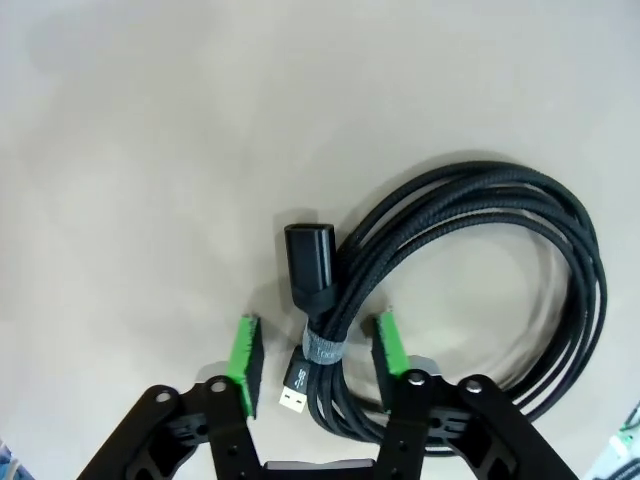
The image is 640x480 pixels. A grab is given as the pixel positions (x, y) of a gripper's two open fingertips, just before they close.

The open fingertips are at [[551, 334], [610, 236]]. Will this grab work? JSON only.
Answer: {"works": false, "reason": "slips"}

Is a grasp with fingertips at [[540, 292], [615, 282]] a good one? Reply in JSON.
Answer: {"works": true}

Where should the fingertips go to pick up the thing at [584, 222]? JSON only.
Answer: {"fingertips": [[497, 249], [518, 134]]}

